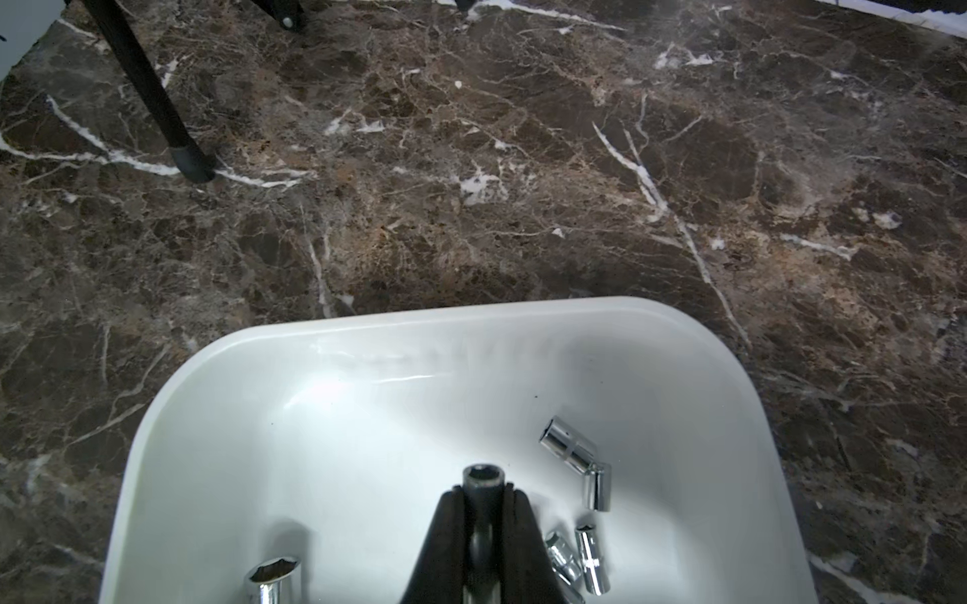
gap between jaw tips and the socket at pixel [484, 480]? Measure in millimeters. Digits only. 12
